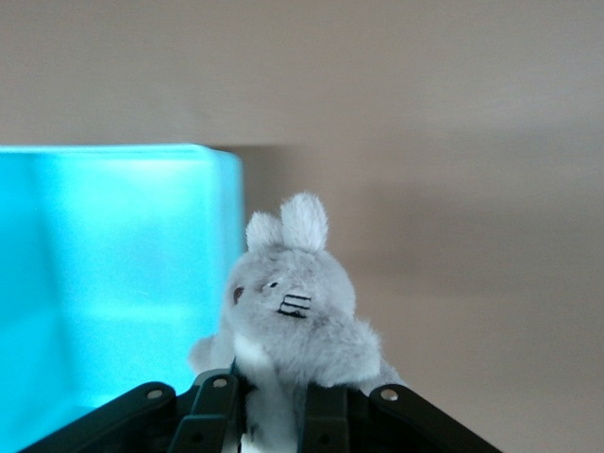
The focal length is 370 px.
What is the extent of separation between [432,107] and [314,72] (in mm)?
110

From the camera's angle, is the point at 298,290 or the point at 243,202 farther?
the point at 243,202

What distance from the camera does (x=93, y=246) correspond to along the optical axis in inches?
15.08

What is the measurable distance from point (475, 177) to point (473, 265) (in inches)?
3.39

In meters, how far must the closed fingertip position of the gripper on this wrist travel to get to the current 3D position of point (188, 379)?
0.30

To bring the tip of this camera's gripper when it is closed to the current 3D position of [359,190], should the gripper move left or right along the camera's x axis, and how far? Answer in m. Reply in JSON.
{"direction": "right", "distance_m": 0.062}

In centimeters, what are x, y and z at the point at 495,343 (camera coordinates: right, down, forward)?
(19.7, 11.6, 37.6)

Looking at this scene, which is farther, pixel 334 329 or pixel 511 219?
pixel 511 219

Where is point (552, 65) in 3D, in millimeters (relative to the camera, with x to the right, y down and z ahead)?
(211, -141, 309)

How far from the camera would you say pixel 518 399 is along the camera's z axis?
0.39 m

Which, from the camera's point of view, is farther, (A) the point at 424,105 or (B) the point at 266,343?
(A) the point at 424,105

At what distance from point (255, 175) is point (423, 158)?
0.16 metres

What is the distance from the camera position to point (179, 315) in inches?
15.56

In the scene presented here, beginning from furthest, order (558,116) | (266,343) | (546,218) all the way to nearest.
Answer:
(546,218)
(558,116)
(266,343)

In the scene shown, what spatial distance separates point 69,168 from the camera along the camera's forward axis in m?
0.36

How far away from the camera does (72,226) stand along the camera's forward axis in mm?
379

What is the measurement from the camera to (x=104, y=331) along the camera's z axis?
1.340ft

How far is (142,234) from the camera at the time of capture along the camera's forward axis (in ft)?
1.23

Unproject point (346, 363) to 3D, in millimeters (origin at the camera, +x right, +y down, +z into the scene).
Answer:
(14, 44, 121)

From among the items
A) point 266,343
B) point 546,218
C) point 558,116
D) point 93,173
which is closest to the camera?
point 266,343

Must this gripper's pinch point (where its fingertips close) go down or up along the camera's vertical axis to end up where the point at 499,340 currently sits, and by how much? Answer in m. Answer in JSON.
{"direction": "down", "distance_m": 0.051}

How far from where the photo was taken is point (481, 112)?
0.32 m

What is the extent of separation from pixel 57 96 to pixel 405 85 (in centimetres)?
32.8

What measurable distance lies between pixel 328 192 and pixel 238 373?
242 millimetres

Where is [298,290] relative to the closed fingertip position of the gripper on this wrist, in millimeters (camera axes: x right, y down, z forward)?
(8, -40, -27)

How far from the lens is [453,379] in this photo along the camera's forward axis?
0.39m

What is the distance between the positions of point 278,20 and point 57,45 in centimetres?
20.8
